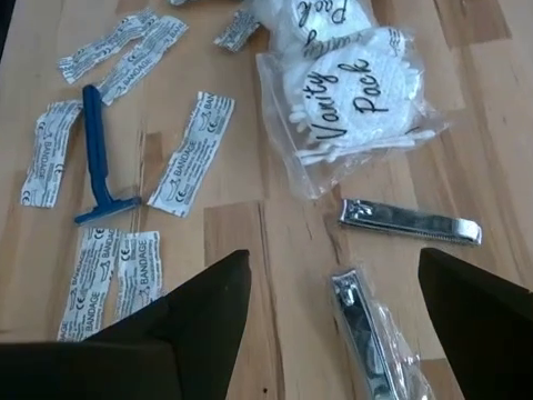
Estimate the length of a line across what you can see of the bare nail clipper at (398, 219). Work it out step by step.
Real span ≈ 7.8 cm
Edge pixels: (341, 210), (481, 234)
Span in pixels = sqrt((481 - 341)^2 + (234 - 210)^2) = 142 px
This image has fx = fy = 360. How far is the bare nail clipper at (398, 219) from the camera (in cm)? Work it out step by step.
Distance from the camera = focal length * real span / span in pixels = 360 * 7.8 / 142 = 19.8 cm
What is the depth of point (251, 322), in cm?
20.2
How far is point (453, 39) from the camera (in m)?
0.25
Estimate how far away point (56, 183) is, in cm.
25.1
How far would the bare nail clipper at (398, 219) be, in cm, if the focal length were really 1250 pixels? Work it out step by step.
Distance from the camera = focal length * real span / span in pixels = 1250 * 7.8 / 142 = 68.7 cm
